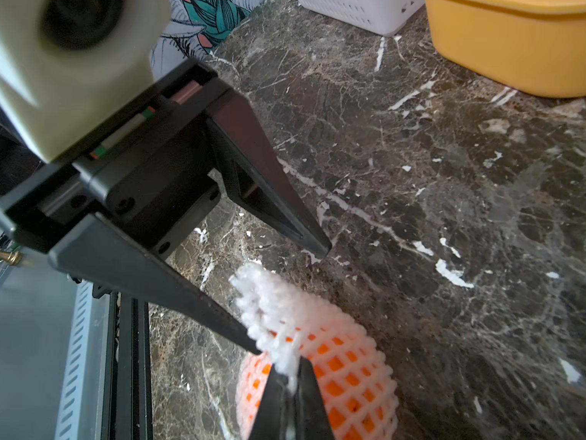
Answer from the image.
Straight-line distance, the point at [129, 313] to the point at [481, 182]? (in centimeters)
34.2
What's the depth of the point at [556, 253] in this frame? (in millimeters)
135
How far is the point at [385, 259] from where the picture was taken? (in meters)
0.174
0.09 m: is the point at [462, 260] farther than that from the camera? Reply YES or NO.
YES.
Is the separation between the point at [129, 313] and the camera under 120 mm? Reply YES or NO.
NO.
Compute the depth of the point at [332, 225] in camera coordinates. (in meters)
0.205
